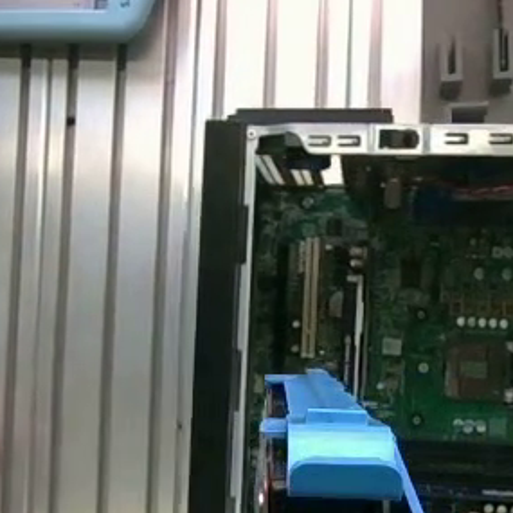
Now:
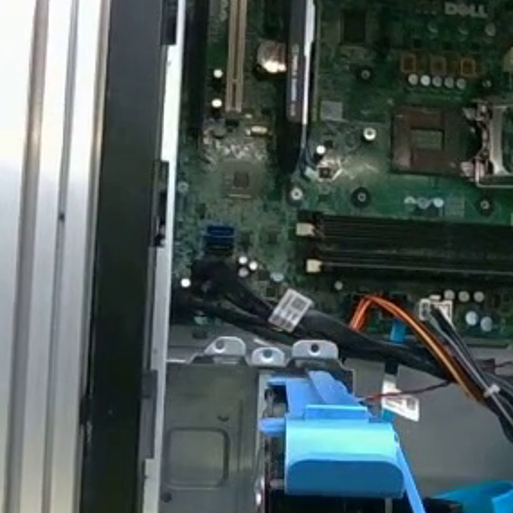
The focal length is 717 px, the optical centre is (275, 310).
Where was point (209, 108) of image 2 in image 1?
[290, 350]
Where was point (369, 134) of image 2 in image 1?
[423, 367]
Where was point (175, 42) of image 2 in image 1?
[238, 410]
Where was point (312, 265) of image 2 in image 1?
hidden
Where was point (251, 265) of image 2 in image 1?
hidden
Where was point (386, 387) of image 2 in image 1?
out of view
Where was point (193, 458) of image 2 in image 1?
out of view
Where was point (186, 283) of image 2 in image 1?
hidden
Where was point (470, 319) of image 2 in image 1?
out of view
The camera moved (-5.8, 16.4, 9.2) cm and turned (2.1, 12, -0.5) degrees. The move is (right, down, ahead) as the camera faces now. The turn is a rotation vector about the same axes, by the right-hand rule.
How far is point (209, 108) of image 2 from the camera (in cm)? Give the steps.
Match in image 1: (290, 350)
Lens distortion: small
With the camera's turn undone = (290, 350) rotated by (-2.1, -12, 0.5) degrees = (138, 377)
Parallax in y = 377 - 108 = 269 px
Pixels from centre = 377 - 310 = 67 px
Depth = (focal length * move down - pixels from centre * move ahead) / parallax = (717 * 16.4 - 67 * 9.2) / 269 = (11758.8 - 616.4) / 269 = 11142.4 / 269 = 41.4 cm
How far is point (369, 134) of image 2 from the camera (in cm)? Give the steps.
Match in image 1: (423, 367)
Lens distortion: small
With the camera's turn undone = (423, 367) rotated by (-2.1, -12, 0.5) degrees = (270, 393)
Parallax in y = 393 - 134 = 259 px
Pixels from centre = 393 - 310 = 83 px
Depth = (focal length * move down - pixels from centre * move ahead) / parallax = (717 * 16.4 - 83 * 9.2) / 259 = (11758.8 - 763.6) / 259 = 10995.2 / 259 = 42.5 cm
